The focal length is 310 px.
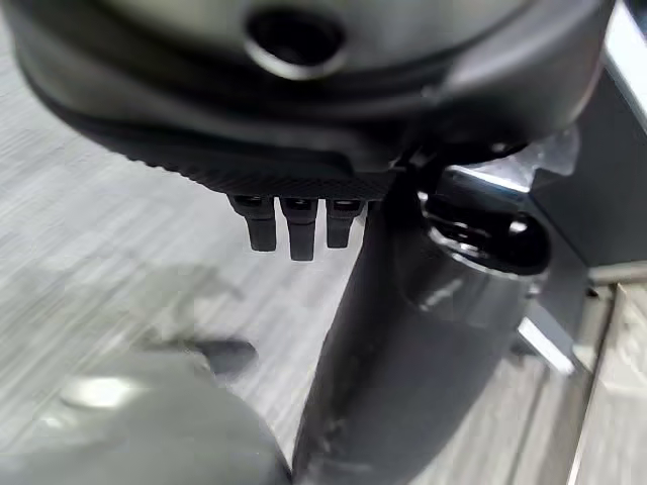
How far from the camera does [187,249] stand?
60.2cm

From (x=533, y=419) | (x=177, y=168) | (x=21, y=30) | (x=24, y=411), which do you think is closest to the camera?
(x=21, y=30)

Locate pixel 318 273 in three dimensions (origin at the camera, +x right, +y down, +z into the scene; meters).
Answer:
(-0.044, 0.042, 0.693)

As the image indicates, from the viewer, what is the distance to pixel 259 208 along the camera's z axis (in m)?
0.129

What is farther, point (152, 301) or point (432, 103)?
point (152, 301)

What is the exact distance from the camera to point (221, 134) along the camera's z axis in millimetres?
56

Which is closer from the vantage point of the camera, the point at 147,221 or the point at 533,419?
the point at 147,221

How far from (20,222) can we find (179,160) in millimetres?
685

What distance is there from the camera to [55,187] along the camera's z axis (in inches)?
21.48

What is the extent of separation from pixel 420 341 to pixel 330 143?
0.046 m

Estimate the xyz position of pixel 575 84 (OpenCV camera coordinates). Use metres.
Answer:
(0.042, -0.030, 0.055)

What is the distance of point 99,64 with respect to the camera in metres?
0.047

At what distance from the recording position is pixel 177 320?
57.5cm

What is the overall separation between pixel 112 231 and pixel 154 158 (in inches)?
24.60

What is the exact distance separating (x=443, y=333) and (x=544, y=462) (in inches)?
43.94

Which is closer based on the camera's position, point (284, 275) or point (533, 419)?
point (284, 275)

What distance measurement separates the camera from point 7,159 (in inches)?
20.79

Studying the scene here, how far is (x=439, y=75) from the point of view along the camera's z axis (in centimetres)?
5.1

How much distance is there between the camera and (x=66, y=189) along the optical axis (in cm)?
55.1

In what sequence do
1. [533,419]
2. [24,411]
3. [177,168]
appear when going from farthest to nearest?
[533,419] > [24,411] > [177,168]

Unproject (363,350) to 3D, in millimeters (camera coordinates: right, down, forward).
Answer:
(6, 24, 77)

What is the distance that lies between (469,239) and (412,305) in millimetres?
18

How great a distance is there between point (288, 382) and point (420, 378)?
0.616 metres
